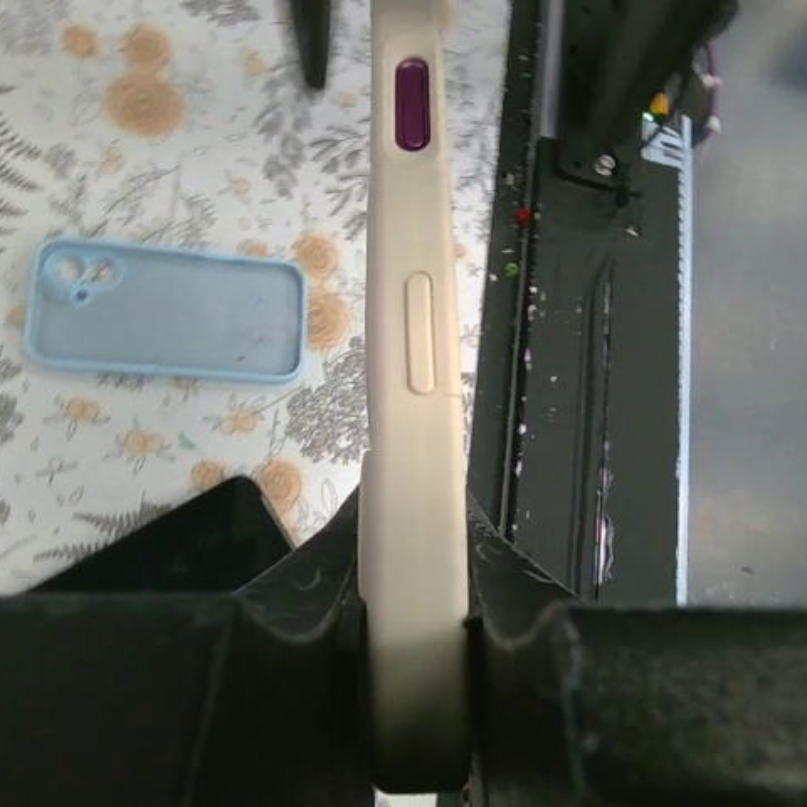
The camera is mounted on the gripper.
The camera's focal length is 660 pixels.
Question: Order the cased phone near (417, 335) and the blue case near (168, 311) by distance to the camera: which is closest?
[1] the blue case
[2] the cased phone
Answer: 2

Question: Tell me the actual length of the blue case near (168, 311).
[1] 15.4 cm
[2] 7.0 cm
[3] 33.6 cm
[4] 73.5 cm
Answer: 1

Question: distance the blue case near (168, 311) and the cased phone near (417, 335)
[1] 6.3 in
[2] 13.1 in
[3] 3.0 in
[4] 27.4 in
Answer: 2

